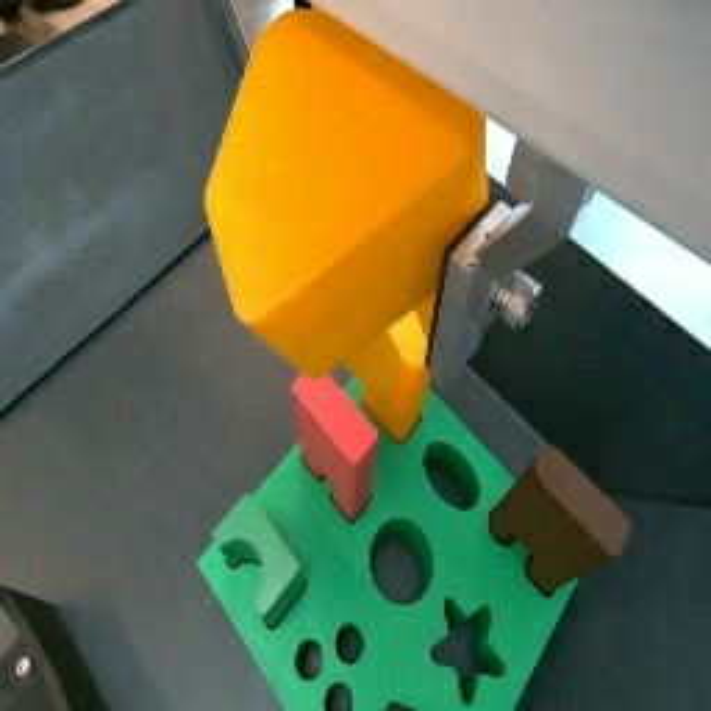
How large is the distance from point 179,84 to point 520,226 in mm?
547

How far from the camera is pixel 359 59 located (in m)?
0.105

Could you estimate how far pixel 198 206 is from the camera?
1.792ft

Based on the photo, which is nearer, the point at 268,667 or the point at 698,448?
the point at 268,667

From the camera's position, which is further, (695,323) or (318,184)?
(695,323)

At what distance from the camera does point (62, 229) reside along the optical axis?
1.544ft

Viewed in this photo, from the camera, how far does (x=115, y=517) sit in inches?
16.29

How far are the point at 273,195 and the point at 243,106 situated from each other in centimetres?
2.2

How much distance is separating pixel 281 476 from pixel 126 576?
162 millimetres

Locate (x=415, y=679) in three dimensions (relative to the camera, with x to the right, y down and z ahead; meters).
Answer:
(0.051, 0.182, 0.322)

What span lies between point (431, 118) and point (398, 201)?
0.017m

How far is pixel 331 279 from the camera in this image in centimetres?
10.5

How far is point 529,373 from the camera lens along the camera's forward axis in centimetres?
43.9

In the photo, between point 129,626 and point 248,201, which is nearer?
point 248,201

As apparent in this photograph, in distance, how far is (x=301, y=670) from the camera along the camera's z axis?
14.04 inches

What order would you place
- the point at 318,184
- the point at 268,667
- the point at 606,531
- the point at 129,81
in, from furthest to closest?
the point at 129,81 → the point at 268,667 → the point at 606,531 → the point at 318,184

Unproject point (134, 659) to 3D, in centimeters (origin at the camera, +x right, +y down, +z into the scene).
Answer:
(-18.3, 19.6, 36.8)

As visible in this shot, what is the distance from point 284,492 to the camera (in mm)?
375

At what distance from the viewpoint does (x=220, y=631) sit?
14.86 inches

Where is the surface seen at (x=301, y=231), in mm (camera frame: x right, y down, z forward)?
(-11, -22, 103)

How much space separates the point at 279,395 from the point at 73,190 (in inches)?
11.26

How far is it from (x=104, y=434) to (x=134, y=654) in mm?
168

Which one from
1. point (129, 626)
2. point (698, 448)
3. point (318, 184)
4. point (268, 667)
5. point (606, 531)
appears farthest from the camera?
point (129, 626)
